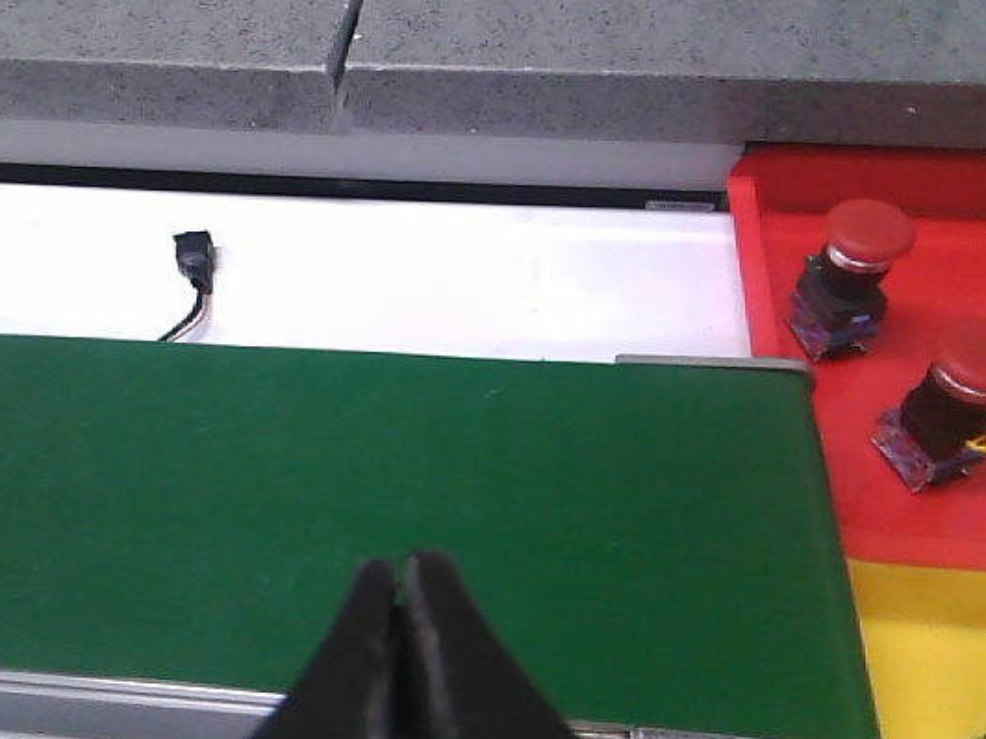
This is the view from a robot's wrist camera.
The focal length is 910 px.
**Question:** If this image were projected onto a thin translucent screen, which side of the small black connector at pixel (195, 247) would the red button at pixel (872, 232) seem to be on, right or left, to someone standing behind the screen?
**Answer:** left

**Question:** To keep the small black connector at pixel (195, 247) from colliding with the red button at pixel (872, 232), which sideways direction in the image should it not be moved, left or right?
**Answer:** right

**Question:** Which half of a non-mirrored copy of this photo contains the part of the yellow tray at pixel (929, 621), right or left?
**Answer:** right

